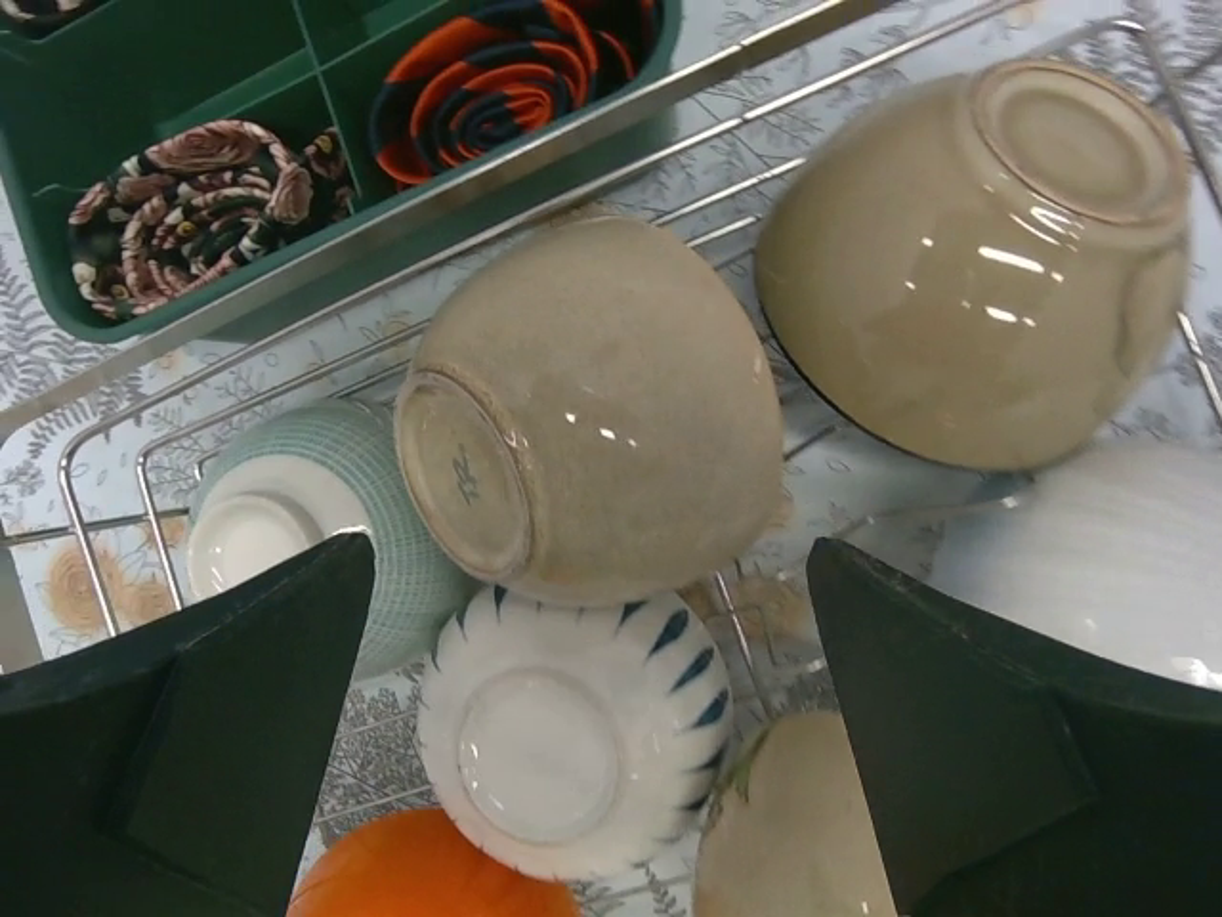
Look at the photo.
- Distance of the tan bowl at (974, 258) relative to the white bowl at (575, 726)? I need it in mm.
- approximately 166 mm
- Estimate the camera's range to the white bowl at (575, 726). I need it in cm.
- approximately 22.7 cm
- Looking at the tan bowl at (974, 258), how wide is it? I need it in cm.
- approximately 9.4 cm
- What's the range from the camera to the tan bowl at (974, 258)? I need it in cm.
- approximately 16.6 cm
